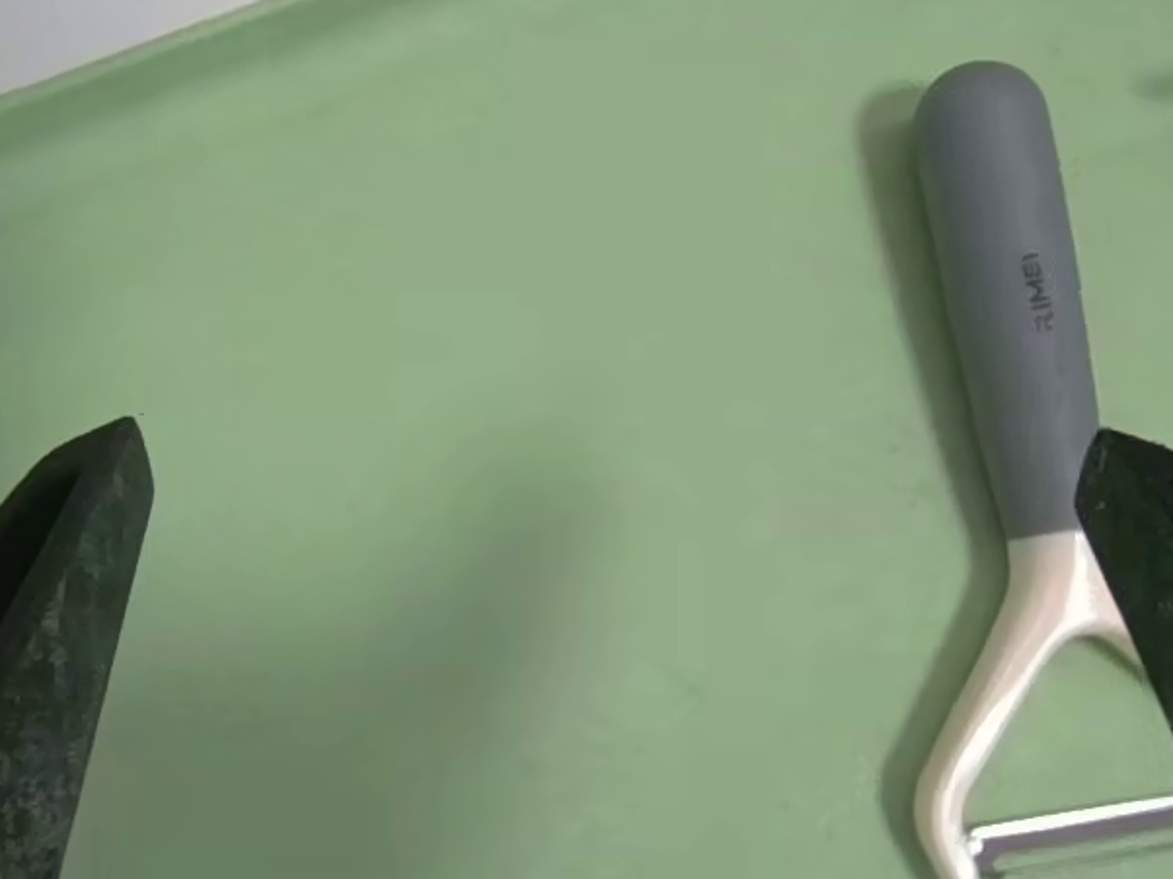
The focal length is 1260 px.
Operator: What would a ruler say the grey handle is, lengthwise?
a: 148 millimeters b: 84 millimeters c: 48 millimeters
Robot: b
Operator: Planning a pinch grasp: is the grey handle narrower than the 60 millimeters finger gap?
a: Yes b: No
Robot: a
